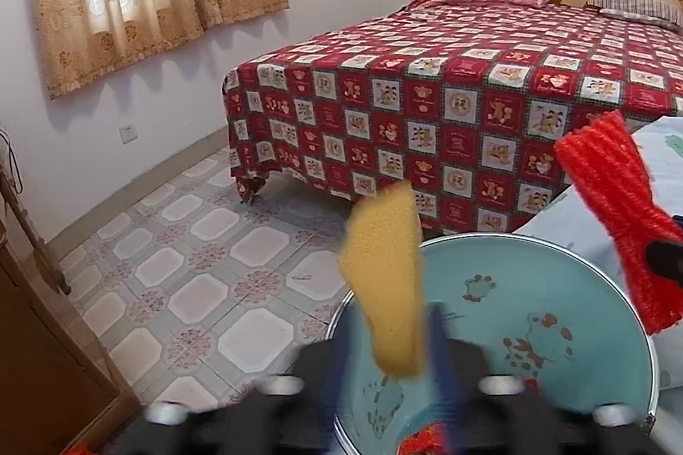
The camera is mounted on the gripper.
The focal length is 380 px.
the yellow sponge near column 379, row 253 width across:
26 mm
